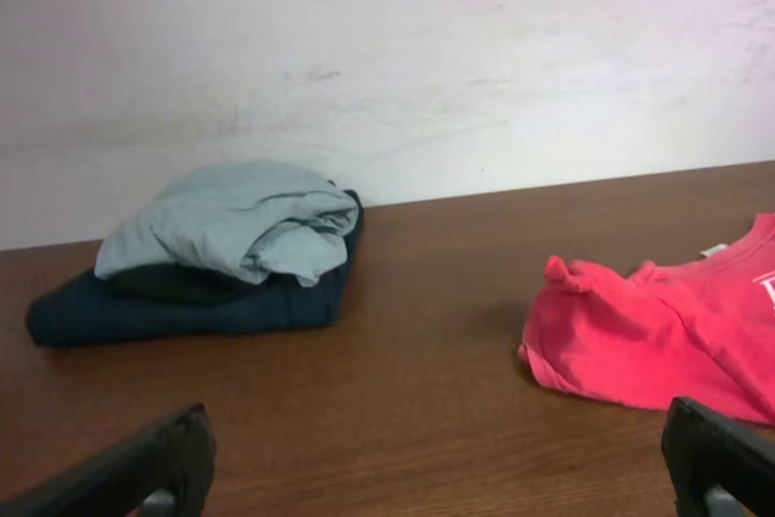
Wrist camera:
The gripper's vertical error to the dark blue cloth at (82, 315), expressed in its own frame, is 136 mm down.
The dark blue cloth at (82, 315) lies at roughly 379 mm from the camera.
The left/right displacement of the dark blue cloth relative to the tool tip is 295 mm left.
